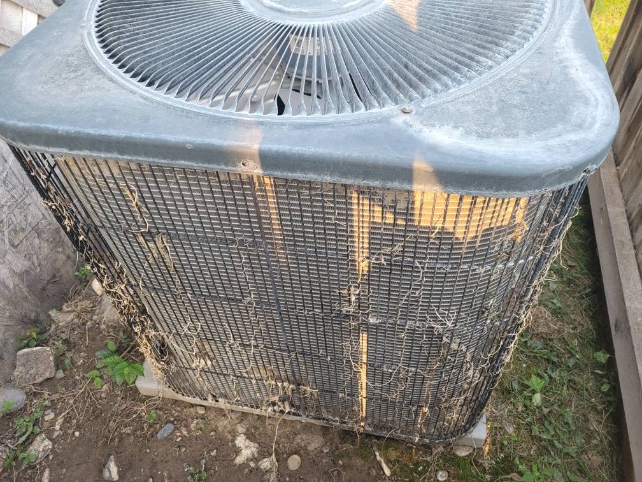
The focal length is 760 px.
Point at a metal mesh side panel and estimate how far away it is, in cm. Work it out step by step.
Position in the image: (314, 287)
Edges: (48, 206), (522, 326)
Span in the image = sqrt((522 - 48)^2 + (326 - 206)^2) = 489 px
Actual span ≈ 70.7 cm
Distance from the camera = focal length * actual span / span in the image = 760 * 70.7 / 489 = 109.9 cm
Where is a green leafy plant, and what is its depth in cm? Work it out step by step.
Position in the image: (114, 366)
Edges: (95, 355), (141, 375)
Span in the image = sqrt((141 - 95)^2 + (375 - 355)^2) = 50 px
Actual span ≈ 9.5 cm
Distance from the camera = focal length * actual span / span in the image = 760 * 9.5 / 50 = 144.4 cm
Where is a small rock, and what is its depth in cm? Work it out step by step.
Position in the image: (34, 366)
Edges: (13, 377), (53, 355)
Span in the image = sqrt((53 - 13)^2 + (377 - 355)^2) = 46 px
Actual span ≈ 8.8 cm
Distance from the camera = focal length * actual span / span in the image = 760 * 8.8 / 46 = 145.4 cm
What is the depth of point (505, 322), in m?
1.14
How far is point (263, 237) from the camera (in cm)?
104.8
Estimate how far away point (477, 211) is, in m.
0.97
